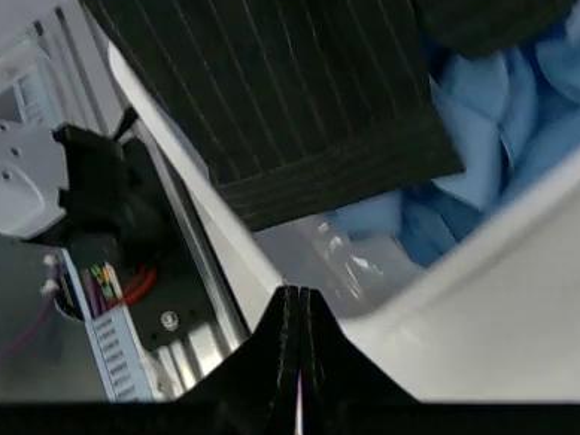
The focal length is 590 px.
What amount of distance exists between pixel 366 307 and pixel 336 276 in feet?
0.118

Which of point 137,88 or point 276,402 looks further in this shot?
point 137,88

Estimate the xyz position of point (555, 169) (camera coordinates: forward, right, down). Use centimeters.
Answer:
(27.6, 12.8, -2.3)

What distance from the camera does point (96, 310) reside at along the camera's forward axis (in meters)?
0.531

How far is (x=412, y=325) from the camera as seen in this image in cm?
43.8

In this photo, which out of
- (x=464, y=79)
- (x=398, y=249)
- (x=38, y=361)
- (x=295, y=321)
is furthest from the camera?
(x=38, y=361)

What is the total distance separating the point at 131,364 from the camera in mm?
504

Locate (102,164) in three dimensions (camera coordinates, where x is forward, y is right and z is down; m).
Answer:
(0.435, -0.139, -0.039)

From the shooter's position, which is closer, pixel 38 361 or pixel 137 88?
pixel 137 88

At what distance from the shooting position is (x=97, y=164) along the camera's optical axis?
0.431m

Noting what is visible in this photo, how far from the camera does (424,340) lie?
433 millimetres

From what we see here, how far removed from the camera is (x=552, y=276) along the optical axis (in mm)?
416

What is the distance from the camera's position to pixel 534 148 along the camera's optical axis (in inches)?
12.29

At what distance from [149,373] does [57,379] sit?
0.095 meters

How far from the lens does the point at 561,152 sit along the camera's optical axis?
30.1 centimetres

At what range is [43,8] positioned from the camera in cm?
65.4

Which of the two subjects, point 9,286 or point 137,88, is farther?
point 9,286

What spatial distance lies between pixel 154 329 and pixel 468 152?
321 mm

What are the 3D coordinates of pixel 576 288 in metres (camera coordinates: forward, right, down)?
(0.408, 0.204, 0.050)

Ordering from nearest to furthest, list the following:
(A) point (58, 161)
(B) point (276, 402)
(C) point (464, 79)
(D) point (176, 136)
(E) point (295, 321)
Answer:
1. (B) point (276, 402)
2. (E) point (295, 321)
3. (C) point (464, 79)
4. (D) point (176, 136)
5. (A) point (58, 161)

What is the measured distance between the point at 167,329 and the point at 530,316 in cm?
28.9

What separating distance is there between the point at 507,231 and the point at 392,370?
194mm

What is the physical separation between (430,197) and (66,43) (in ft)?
1.556
